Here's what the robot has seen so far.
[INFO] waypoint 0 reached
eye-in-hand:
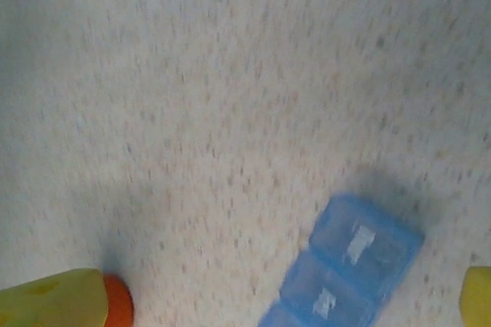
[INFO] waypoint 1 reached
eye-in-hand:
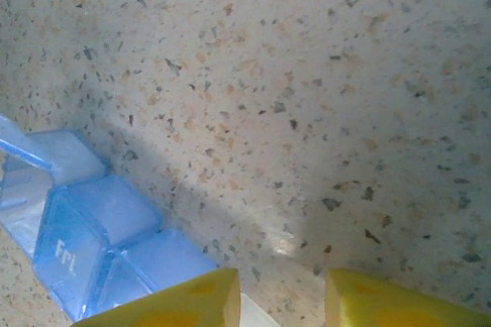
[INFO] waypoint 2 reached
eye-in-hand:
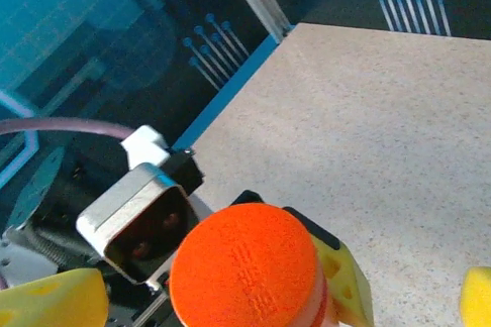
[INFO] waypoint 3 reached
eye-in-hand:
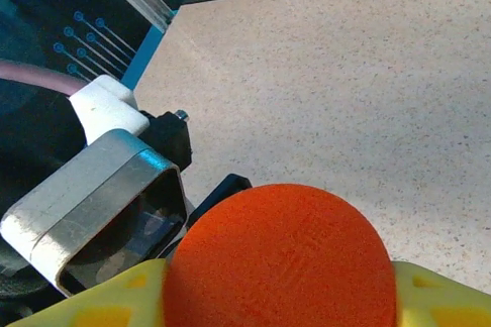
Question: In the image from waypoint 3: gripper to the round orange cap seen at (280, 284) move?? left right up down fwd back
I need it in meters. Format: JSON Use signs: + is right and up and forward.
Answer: {"right_m": -0.001, "up_m": 0.014, "forward_m": -0.012}

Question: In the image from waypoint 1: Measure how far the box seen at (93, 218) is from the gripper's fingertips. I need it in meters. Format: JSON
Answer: {"value_m": 0.056}

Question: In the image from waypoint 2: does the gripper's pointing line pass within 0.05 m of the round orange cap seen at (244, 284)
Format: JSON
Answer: {"value": true}

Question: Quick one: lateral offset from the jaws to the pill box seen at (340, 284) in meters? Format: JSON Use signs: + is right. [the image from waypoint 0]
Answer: {"right_m": 0.025}

